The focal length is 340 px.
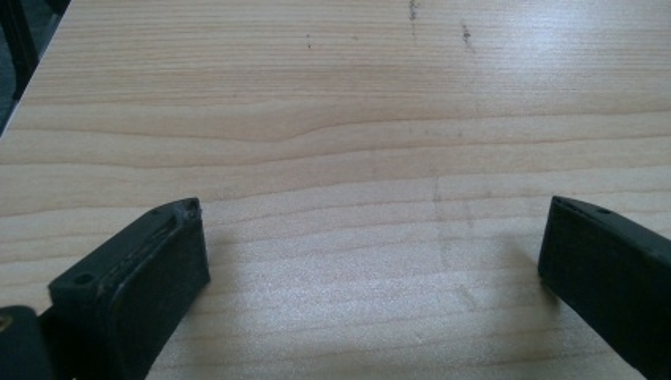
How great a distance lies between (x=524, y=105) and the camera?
0.431 ft

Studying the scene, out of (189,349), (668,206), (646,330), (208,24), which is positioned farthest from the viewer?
(208,24)

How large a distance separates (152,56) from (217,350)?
0.384 feet

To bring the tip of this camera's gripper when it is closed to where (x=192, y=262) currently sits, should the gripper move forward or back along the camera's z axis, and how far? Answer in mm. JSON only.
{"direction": "back", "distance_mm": 36}

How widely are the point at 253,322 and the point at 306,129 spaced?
6.7 cm

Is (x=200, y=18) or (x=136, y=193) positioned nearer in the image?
(x=136, y=193)

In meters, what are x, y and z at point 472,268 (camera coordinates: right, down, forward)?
(0.041, 0.024, 0.103)

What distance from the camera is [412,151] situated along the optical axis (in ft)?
0.40

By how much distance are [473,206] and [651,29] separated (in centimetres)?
12.8

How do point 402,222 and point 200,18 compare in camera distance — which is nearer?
point 402,222

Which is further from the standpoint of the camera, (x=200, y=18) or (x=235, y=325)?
(x=200, y=18)

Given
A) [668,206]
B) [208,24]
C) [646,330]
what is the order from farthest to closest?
[208,24], [668,206], [646,330]

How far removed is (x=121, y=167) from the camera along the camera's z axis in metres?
0.12

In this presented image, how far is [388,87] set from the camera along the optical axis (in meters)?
0.13

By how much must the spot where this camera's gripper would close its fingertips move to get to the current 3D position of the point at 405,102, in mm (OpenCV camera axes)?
(17, -41, 17)

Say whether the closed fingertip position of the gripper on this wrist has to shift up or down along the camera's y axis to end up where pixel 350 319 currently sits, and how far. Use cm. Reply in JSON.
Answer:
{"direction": "down", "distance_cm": 2.9}

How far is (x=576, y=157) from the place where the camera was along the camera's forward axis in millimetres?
122

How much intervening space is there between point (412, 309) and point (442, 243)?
23mm

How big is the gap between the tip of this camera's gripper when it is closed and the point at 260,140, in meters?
0.04

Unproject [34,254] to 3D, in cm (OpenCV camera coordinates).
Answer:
(-9.1, 1.9, 10.3)

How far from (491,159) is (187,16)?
13.9 centimetres

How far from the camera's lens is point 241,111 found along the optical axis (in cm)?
12.8

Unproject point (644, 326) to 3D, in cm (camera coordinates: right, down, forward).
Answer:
(5.9, 2.6, 6.5)

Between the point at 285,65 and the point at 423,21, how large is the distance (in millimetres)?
64

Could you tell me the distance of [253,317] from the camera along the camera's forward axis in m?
0.10

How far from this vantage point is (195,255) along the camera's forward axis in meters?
0.08

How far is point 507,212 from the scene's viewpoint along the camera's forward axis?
4.39 inches
